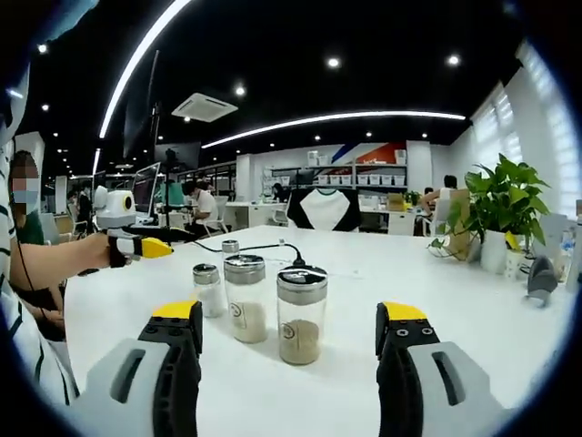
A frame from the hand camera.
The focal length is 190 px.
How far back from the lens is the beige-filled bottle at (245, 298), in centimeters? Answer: 22.0 centimeters
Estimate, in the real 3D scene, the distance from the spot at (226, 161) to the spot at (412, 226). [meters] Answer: 5.450 meters
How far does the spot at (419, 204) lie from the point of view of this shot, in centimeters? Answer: 219.9 centimeters
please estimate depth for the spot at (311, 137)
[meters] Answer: 5.347 meters
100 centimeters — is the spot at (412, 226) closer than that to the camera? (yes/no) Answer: no
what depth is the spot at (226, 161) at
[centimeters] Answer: 578.0 centimeters
